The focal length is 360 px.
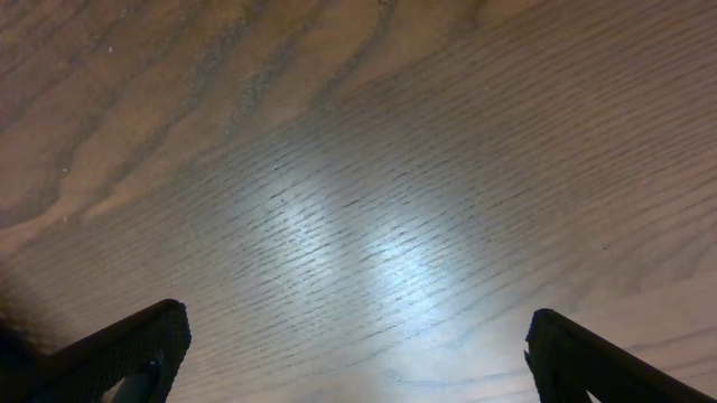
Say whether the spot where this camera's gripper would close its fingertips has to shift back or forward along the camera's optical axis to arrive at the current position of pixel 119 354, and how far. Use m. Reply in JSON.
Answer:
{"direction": "back", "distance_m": 0.024}

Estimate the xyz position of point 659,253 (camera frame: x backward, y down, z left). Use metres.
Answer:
(-0.199, 0.030, -0.168)

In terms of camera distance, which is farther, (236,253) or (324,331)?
(324,331)

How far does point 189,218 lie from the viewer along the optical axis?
0.20 meters

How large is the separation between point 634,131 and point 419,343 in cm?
16.7

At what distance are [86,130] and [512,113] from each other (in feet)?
0.66

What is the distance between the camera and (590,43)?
0.15 metres

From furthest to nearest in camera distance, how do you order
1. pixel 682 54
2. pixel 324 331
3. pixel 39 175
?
pixel 324 331 > pixel 39 175 > pixel 682 54

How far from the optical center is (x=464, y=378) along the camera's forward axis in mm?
250

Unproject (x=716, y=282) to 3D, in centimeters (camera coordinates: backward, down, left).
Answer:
(-20.8, 4.8, -20.8)

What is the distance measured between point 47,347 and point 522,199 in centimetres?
31.5

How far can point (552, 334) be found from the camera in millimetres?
85

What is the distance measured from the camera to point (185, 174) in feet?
0.60

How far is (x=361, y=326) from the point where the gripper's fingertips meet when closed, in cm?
14.1

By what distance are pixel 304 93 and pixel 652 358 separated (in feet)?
0.91

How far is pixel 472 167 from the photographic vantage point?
17.8cm

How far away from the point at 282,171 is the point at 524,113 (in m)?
0.12

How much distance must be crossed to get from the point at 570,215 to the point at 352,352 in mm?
156

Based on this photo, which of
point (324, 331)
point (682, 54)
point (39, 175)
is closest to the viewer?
point (682, 54)

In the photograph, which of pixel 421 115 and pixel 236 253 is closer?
pixel 421 115

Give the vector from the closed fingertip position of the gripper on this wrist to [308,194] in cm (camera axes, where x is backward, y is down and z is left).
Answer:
(-9.2, -3.8, 2.4)

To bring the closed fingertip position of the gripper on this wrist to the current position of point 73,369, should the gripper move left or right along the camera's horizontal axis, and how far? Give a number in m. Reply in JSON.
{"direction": "left", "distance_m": 0.049}

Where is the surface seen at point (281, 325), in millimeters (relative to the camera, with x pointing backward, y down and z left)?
(-229, 79, 46)

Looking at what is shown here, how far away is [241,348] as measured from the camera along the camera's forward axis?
0.24 meters

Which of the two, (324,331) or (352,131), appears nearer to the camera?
(352,131)

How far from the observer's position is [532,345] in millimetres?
94

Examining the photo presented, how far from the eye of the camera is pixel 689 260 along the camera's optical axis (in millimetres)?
201
